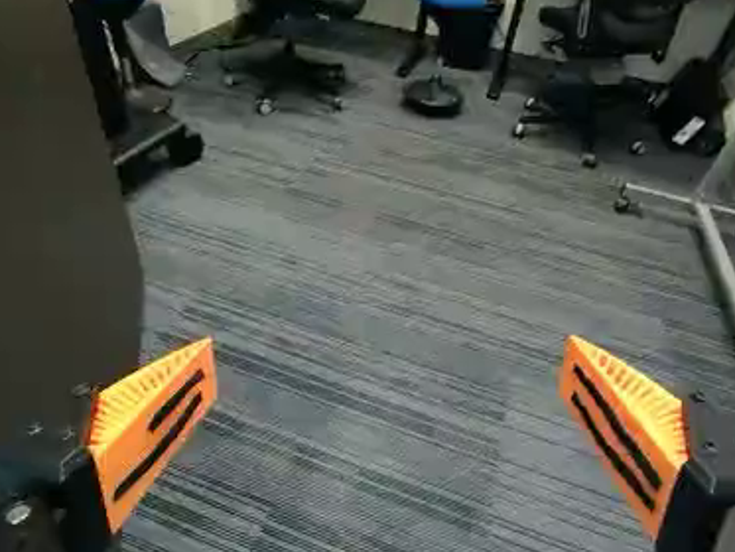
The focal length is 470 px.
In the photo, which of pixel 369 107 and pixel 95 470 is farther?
pixel 369 107

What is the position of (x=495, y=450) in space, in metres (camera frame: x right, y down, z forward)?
(0.296, 0.399, 1.109)

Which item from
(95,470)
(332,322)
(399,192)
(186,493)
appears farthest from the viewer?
(399,192)

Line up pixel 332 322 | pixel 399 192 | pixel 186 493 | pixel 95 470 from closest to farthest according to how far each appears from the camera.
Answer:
1. pixel 95 470
2. pixel 186 493
3. pixel 332 322
4. pixel 399 192

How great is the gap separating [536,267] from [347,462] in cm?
91.8

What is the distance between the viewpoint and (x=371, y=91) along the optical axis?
248.3cm

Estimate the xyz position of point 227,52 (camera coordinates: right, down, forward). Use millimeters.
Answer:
(-822, -1319, 2683)

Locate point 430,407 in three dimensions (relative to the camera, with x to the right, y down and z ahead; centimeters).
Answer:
(15.4, 31.7, 117.3)

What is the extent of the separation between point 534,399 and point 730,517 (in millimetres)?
1191

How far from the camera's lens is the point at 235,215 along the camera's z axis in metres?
1.623

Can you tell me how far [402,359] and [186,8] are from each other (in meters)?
2.346

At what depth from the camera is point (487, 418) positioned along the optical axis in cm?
116.5

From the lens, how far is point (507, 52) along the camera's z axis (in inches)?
103.21

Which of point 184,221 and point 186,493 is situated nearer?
point 186,493

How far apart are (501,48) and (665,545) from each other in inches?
130.21

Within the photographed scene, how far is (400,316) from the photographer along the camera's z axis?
1.368 meters

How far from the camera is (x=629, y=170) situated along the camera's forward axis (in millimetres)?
2127

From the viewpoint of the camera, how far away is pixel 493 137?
7.337 ft

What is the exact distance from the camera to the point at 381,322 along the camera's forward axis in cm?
135.0

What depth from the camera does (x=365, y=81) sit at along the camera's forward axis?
2.572m

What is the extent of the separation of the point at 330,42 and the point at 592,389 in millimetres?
3216

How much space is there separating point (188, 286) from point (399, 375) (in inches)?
25.81
